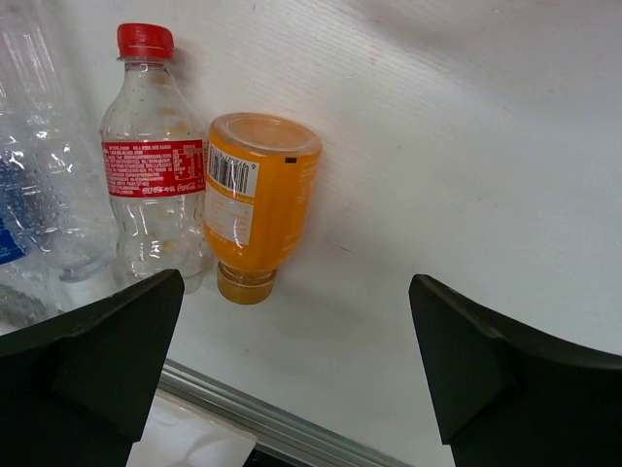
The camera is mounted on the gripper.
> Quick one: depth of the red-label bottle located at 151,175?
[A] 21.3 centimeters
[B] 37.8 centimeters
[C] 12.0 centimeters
A
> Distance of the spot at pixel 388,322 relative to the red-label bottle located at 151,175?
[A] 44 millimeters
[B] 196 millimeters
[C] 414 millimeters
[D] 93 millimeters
B
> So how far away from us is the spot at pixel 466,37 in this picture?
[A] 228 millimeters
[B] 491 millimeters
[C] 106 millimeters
A
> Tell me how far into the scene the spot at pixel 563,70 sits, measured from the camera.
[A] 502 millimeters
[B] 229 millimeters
B
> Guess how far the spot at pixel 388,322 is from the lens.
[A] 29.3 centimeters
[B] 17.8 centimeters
A
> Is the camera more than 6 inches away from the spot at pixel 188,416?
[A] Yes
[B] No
A
